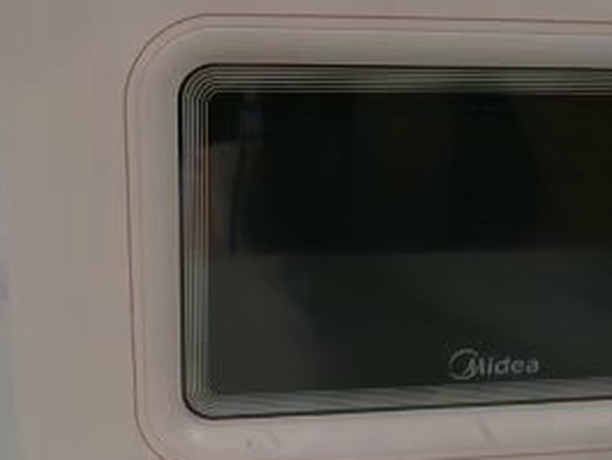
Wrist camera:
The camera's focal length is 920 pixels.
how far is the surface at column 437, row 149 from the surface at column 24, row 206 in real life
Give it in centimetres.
13.4

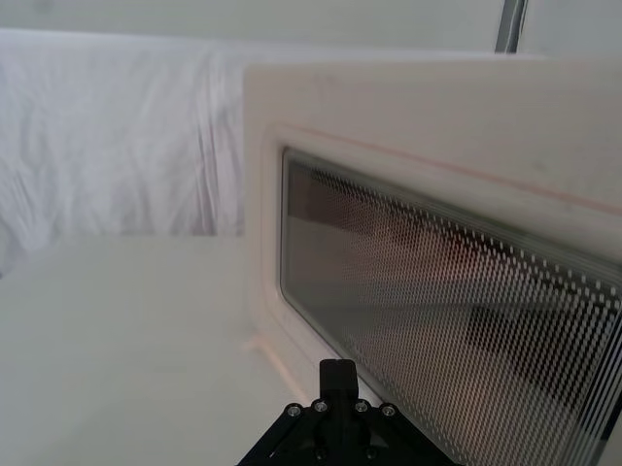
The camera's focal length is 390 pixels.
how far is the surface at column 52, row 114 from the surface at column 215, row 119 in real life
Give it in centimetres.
25.4

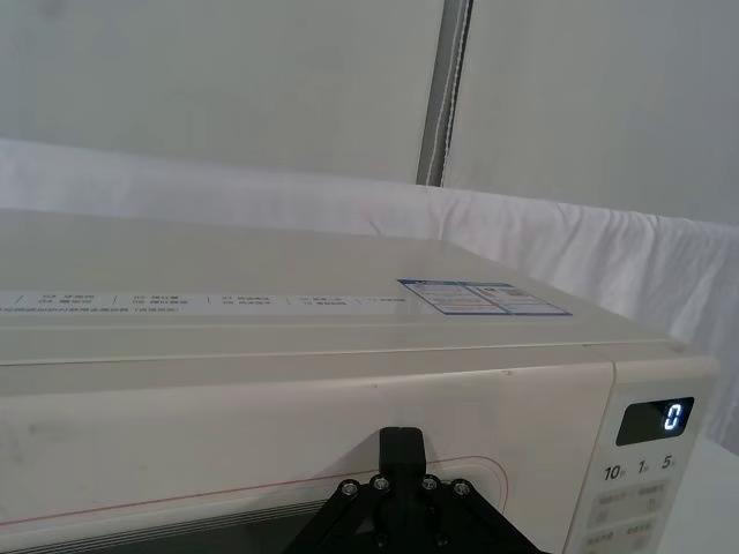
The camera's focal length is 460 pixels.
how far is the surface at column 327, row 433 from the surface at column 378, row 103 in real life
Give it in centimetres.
66.6

